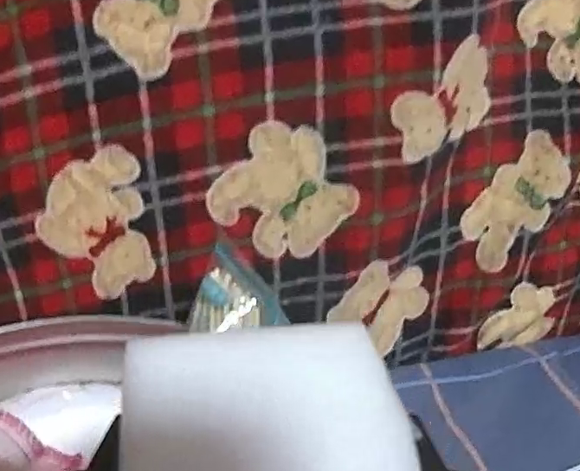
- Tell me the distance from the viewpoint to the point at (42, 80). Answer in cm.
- Roughly 22 centimeters.
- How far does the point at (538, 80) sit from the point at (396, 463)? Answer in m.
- Roughly 0.27 meters.
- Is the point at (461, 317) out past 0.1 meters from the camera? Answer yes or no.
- Yes.
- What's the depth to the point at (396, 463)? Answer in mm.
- Roughly 90 millimeters.
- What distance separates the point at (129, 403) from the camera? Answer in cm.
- Roughly 10 centimeters.
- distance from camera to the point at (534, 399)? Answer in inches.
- Roughly 12 inches.
